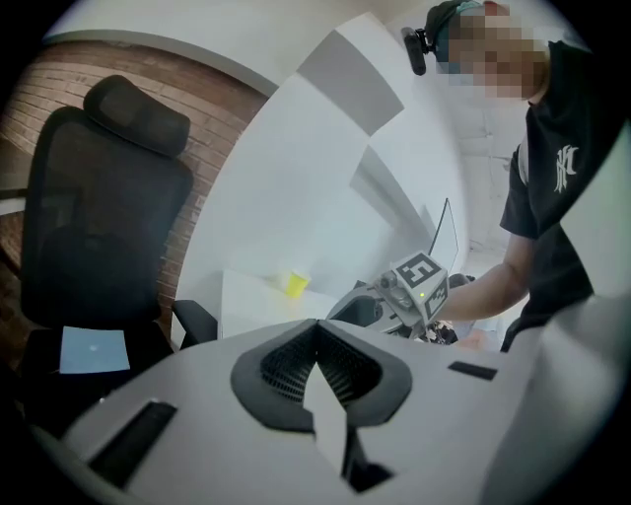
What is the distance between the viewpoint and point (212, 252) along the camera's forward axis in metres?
0.390

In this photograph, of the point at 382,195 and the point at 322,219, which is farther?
the point at 382,195

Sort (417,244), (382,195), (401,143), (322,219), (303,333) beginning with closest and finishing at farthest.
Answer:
(303,333) < (322,219) < (401,143) < (382,195) < (417,244)

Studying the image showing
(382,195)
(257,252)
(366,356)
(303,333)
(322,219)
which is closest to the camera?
(366,356)

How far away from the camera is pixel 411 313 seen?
19.0 centimetres

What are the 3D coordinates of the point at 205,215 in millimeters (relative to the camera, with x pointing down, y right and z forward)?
(-95, -307, 356)

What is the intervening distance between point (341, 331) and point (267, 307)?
31.4cm

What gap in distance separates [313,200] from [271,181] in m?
0.154

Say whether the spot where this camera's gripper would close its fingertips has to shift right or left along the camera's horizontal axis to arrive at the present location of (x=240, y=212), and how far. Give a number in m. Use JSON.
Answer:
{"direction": "left", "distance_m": 0.228}

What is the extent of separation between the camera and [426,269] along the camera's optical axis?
0.192m

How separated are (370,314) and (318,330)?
17.0 centimetres

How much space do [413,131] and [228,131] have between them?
1112mm

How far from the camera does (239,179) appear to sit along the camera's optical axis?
1.228ft

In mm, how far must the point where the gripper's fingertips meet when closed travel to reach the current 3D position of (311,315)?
344

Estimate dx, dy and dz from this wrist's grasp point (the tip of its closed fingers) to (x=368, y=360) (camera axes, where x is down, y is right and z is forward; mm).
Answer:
(-1, 17, -51)

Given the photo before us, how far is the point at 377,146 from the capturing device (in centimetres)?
60.7

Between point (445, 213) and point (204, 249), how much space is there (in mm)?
1449

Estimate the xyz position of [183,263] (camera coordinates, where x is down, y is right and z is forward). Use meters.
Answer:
(0.042, -0.386, 0.352)

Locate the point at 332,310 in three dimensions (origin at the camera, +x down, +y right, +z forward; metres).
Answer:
(0.107, 0.030, 0.249)

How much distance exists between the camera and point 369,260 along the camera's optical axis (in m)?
1.038

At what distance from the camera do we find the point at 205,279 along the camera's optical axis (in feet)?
1.290

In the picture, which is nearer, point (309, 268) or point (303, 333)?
point (303, 333)

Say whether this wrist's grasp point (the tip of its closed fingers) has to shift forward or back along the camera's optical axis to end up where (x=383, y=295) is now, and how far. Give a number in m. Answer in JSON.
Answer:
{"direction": "forward", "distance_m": 0.120}

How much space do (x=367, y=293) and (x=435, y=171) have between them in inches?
57.42

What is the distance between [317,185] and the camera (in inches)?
19.52

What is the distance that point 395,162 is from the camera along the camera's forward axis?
2.317ft
